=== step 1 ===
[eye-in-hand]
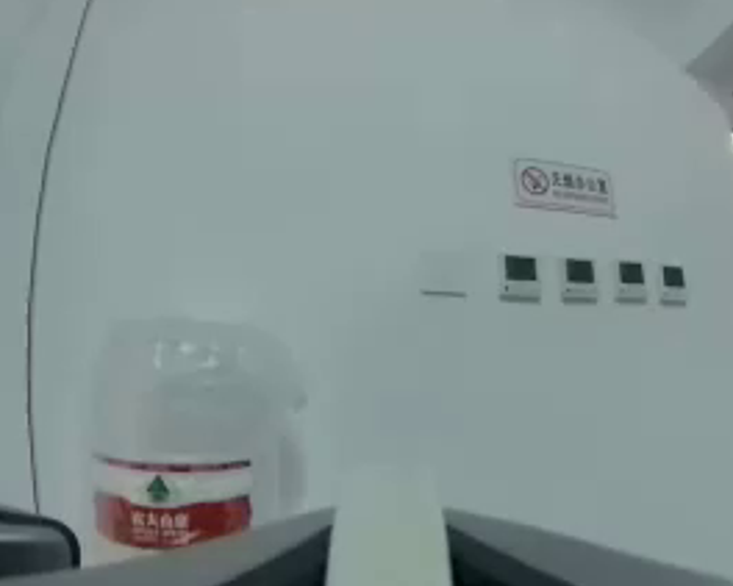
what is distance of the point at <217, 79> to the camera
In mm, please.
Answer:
830 mm
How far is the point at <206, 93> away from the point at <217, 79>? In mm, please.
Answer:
43 mm
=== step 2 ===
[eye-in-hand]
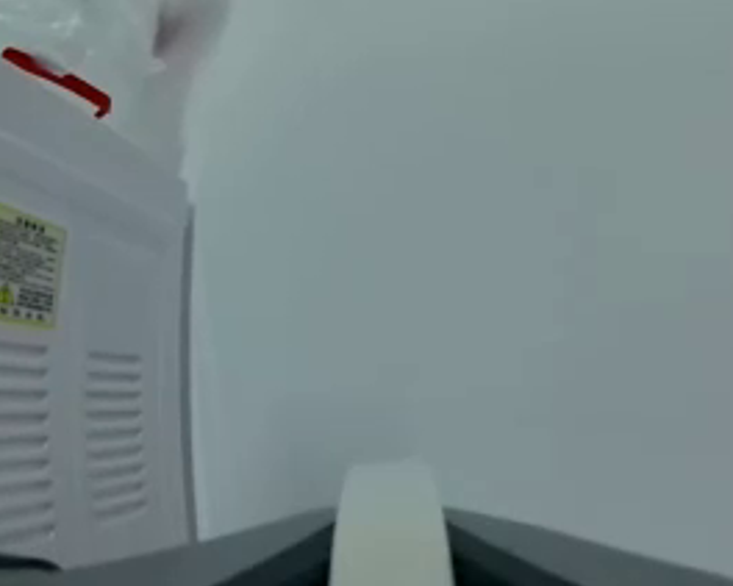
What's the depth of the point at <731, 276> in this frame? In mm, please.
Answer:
255 mm
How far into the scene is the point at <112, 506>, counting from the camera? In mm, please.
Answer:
262 mm
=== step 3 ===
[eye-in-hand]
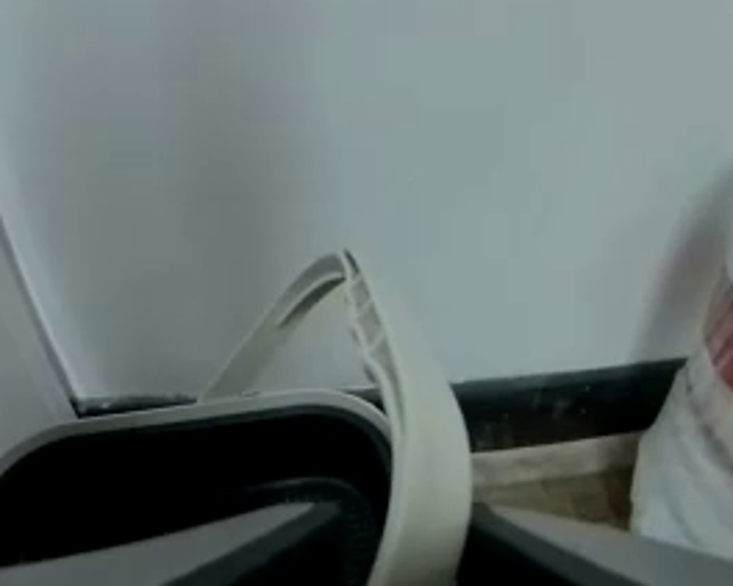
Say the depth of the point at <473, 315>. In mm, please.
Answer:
371 mm
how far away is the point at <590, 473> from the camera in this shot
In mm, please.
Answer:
391 mm
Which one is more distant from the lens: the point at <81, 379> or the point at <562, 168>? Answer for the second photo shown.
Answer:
the point at <562, 168>
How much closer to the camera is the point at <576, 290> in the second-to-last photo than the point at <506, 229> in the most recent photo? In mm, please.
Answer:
45 mm
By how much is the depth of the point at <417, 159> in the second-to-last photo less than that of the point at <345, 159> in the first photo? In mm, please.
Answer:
470 mm
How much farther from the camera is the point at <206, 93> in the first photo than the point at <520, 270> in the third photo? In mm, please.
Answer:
469 mm
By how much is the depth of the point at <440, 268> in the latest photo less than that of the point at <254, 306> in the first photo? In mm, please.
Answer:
383 mm
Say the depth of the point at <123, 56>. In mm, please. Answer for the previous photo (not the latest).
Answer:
345 mm
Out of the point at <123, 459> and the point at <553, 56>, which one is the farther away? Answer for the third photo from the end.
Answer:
the point at <553, 56>
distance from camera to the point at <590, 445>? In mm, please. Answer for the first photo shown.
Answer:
735 mm
